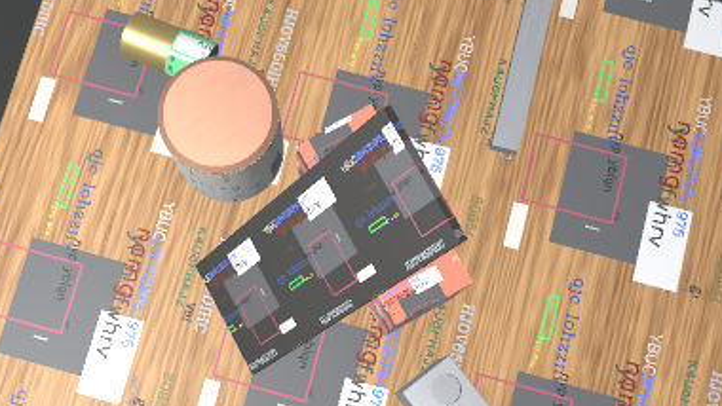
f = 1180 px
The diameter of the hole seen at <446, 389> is 18 millimeters.
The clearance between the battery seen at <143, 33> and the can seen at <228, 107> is 10 millimeters.
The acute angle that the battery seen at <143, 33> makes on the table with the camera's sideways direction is 22°.
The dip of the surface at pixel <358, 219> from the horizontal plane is 53°.
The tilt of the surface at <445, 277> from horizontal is 0°.
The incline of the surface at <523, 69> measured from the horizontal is 1°.
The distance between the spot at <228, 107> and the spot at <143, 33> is 124 millimeters.
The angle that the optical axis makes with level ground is 80°.
